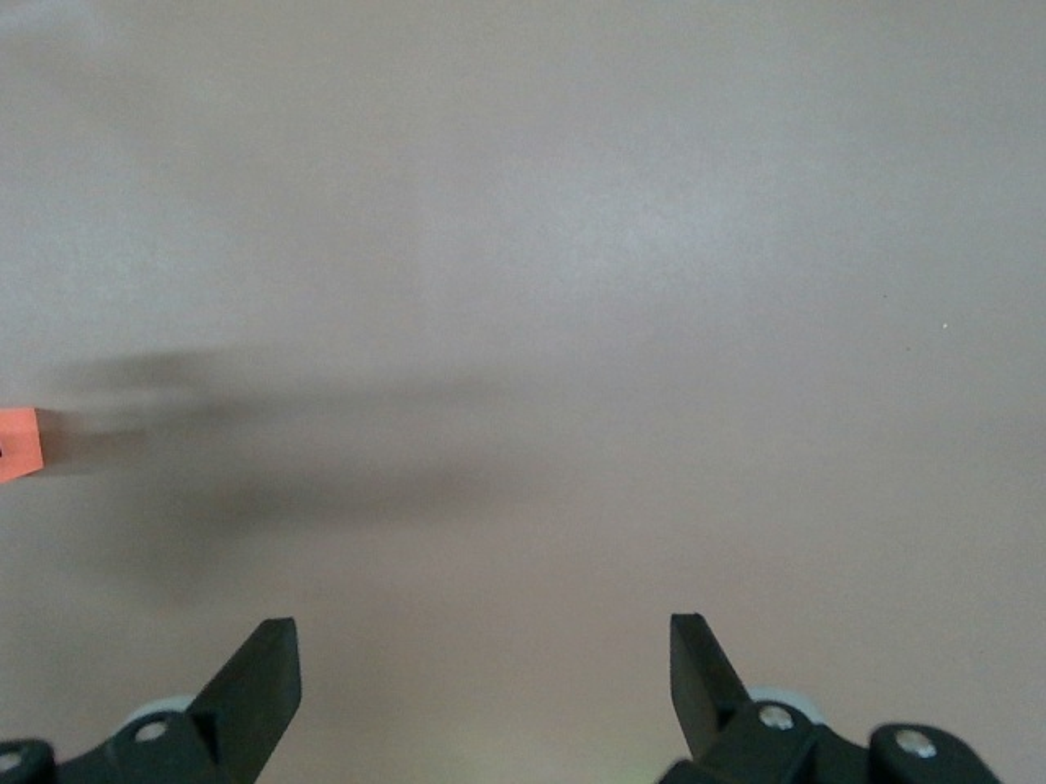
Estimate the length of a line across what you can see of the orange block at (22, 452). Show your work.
True span ~ 6.5 cm
Edge pixels: (22, 409), (22, 476)
Apparent span = 476 - 409 = 67 px
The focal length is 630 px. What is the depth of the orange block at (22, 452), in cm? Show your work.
Distance from the camera = focal length * true span / apparent span = 630 * 6.5 / 67 = 61.1 cm
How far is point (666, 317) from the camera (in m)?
0.604
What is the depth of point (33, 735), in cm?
67.9
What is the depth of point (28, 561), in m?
0.649
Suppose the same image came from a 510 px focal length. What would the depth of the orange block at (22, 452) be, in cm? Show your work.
Distance from the camera = focal length * true span / apparent span = 510 * 6.5 / 67 = 49.5 cm
